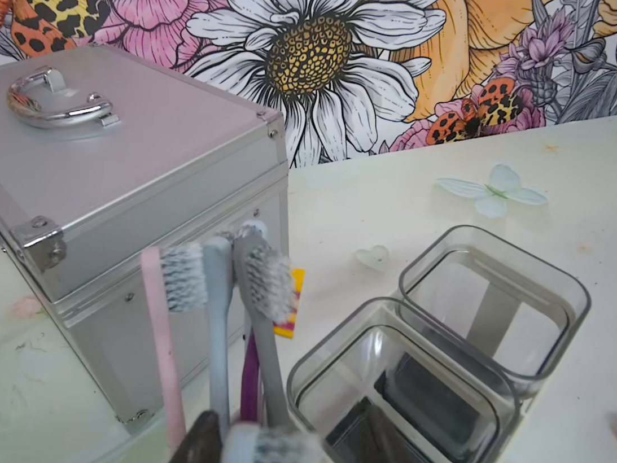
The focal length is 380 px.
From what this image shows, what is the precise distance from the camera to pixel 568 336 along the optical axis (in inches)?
7.57

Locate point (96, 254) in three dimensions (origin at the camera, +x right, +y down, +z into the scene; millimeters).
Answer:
(-100, 10, 176)

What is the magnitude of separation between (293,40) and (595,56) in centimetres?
45.9

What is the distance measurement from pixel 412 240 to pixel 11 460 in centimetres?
35.9

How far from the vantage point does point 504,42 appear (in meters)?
0.50

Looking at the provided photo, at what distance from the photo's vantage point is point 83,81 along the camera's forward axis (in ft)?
0.92

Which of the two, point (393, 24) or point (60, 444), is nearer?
point (60, 444)

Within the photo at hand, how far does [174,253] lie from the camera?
0.11 m

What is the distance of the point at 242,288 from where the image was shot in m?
0.11

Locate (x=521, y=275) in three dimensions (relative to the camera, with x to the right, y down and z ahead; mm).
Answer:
(113, 21, 207)

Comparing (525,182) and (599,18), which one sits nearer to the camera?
(525,182)

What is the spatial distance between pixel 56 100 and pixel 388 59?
1.193ft

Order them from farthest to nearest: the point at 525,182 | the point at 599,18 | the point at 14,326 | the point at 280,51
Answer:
1. the point at 599,18
2. the point at 525,182
3. the point at 280,51
4. the point at 14,326

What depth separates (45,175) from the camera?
0.620 feet

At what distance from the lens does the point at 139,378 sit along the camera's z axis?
233 mm

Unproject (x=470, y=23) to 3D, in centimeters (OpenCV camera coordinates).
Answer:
(19.9, -24.0, 46.9)

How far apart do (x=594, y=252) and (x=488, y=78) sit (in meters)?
0.26

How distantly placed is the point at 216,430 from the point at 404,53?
473 millimetres

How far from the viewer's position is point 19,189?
180mm

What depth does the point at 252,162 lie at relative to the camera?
23.3 cm

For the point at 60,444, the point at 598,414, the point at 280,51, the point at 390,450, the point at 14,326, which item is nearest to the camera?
the point at 390,450

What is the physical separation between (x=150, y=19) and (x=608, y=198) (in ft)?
1.75

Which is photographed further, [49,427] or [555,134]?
[555,134]
